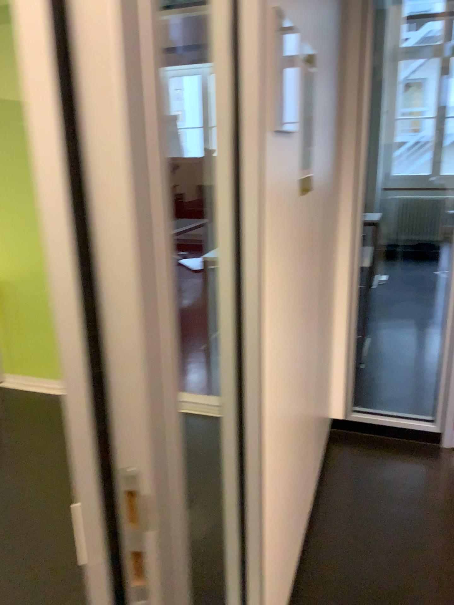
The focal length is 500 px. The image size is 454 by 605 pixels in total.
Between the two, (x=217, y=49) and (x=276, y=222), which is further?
(x=276, y=222)

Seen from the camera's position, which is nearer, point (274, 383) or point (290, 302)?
point (274, 383)

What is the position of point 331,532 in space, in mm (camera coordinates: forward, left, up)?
(1986, -416, -935)

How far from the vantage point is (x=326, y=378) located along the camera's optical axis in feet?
8.63

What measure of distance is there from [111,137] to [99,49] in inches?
3.0

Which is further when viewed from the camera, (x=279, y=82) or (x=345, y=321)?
(x=345, y=321)

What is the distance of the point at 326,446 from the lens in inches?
104

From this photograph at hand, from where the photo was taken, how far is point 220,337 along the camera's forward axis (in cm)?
100

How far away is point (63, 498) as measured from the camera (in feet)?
7.30

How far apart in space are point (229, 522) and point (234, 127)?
33.2 inches

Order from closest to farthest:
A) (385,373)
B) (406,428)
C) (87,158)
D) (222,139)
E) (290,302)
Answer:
(87,158) → (222,139) → (290,302) → (406,428) → (385,373)

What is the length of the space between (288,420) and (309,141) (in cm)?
90

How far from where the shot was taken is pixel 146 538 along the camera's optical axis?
2.07ft

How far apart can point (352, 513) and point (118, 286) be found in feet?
6.33

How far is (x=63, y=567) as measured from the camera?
184 centimetres

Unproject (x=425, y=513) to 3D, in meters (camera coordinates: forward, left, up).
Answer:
(2.08, -0.83, -0.90)

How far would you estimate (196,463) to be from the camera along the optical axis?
2121mm

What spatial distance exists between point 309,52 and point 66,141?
1.36 m

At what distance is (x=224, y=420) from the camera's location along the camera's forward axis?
1.01 m

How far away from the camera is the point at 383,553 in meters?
1.87

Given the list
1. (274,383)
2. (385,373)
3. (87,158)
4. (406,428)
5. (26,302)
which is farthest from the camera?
(385,373)

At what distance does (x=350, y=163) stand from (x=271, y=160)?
1.54 m

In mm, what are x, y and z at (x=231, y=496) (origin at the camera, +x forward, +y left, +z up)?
(1124, -13, -449)
